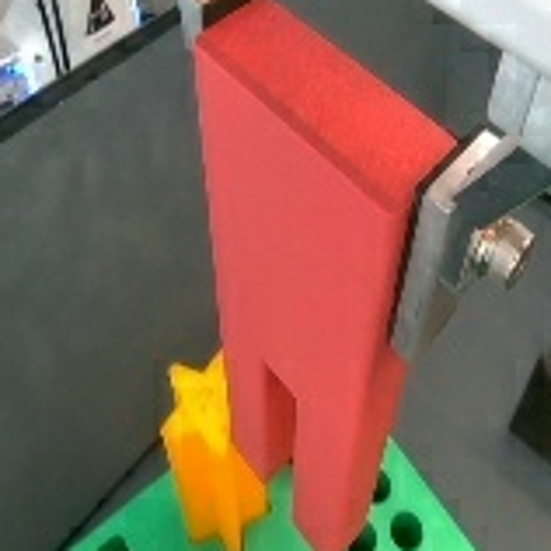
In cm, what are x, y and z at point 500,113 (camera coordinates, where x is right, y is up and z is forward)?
(4.1, 2.2, 10.1)

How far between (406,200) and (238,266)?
7.0 centimetres

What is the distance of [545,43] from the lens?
0.069 meters

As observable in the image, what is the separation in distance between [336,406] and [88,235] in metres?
0.317

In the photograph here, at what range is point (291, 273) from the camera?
0.493 ft

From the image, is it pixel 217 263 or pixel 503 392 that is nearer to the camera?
pixel 217 263

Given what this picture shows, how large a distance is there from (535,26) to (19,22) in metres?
0.658

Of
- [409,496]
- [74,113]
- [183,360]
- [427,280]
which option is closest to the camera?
[427,280]

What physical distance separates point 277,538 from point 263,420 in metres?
0.168

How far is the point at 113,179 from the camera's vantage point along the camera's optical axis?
0.441 meters

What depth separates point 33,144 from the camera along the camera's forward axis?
1.352 ft

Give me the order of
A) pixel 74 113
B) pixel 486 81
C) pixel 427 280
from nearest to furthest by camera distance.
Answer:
pixel 427 280 → pixel 74 113 → pixel 486 81

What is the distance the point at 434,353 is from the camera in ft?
1.618

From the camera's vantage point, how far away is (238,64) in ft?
0.453

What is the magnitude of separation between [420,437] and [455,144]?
358 mm

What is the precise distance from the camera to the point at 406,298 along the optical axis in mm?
126

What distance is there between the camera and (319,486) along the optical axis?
7.66 inches

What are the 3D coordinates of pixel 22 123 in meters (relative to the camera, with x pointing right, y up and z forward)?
(-0.204, 0.091, 0.449)

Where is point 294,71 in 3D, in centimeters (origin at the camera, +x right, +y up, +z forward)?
(0.5, 3.7, 13.7)

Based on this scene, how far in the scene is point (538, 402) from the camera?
1.363 ft

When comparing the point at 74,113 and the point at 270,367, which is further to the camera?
the point at 74,113

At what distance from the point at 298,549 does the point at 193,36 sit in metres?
0.274
